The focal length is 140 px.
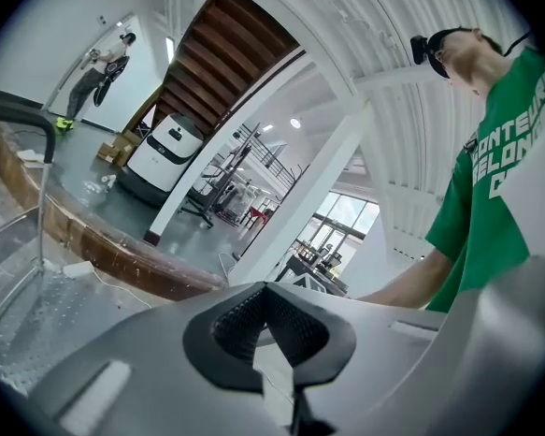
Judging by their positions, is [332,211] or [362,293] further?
[332,211]

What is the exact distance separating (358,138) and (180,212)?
97.15 inches

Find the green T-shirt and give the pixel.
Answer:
(487, 211)

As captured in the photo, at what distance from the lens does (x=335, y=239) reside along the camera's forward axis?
6083mm

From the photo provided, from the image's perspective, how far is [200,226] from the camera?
6.462 ft

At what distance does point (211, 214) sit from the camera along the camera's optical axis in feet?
9.961

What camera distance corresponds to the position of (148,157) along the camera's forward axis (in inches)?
44.24

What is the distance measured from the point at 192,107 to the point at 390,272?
6923mm

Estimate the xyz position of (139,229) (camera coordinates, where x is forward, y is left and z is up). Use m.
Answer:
(0.894, 1.075, -0.103)

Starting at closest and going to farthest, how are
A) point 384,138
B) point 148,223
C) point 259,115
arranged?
point 148,223
point 384,138
point 259,115

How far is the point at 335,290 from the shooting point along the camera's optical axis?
1506 millimetres

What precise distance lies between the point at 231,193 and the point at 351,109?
3.137 meters

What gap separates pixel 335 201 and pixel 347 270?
3.532m

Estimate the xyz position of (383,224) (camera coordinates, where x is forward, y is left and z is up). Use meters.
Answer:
(3.094, -2.804, -0.167)

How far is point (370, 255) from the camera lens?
4.692m

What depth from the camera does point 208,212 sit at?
122.00 inches

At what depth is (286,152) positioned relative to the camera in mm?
6426

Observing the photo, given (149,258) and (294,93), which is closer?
(149,258)
